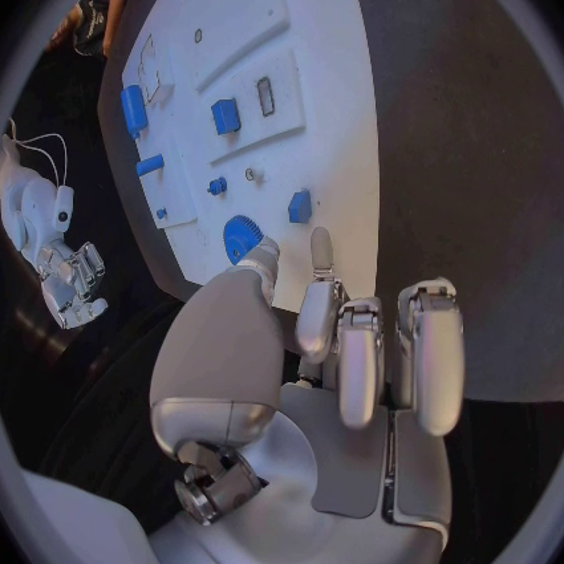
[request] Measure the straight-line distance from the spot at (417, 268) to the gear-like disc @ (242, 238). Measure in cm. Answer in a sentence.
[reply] It's about 17.8 centimetres.
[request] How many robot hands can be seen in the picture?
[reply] Two robot hands can be seen.
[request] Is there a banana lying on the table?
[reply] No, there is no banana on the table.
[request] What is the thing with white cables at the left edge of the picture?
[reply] It is another robot arm with a mechanical hand.
